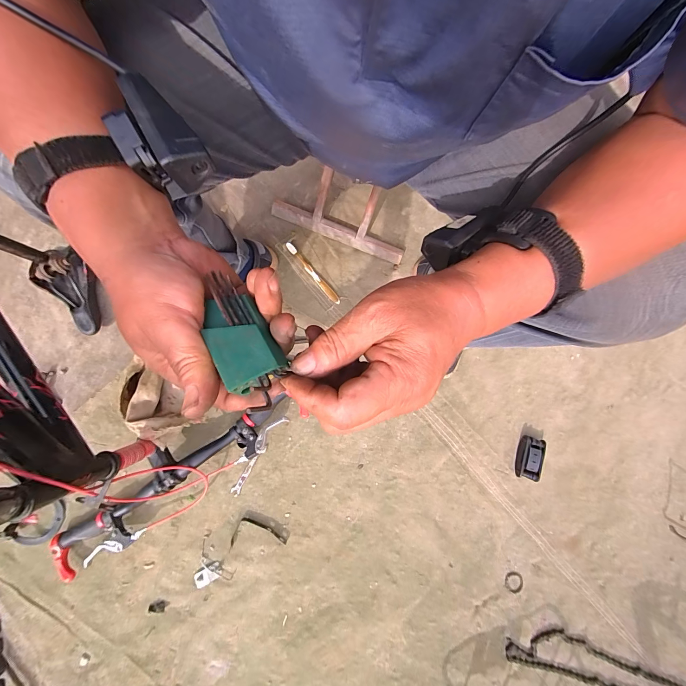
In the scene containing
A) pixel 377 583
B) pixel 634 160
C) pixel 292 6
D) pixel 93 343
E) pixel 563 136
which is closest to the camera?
pixel 292 6

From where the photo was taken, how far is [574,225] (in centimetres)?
19.8

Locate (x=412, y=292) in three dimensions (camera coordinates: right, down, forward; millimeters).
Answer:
(42, -30, 189)

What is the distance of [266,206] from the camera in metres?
0.733

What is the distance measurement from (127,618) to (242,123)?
86.4 centimetres

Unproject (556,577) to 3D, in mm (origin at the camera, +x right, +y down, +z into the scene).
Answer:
(424, 464, 618)

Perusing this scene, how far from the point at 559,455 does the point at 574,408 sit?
0.112 m

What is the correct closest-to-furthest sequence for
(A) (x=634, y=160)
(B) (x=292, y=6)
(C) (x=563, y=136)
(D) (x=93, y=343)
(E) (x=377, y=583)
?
1. (B) (x=292, y=6)
2. (A) (x=634, y=160)
3. (C) (x=563, y=136)
4. (E) (x=377, y=583)
5. (D) (x=93, y=343)

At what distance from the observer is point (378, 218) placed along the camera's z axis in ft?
2.483

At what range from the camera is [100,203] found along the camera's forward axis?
19.1 centimetres

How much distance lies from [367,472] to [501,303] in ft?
1.810

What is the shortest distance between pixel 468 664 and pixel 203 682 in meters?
0.495

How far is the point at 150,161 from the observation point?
198 mm

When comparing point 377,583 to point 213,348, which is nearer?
point 213,348

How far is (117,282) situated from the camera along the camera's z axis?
0.598ft

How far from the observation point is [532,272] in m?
0.196

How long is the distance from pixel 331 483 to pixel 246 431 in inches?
8.22

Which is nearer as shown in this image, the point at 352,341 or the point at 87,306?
the point at 352,341

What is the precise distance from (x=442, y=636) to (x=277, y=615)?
0.318m

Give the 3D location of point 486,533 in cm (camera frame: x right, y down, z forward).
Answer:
(29.4, 38.9, 63.7)

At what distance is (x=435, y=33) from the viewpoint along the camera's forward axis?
0.538 ft

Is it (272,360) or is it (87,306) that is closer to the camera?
(272,360)

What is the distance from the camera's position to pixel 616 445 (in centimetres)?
67.9
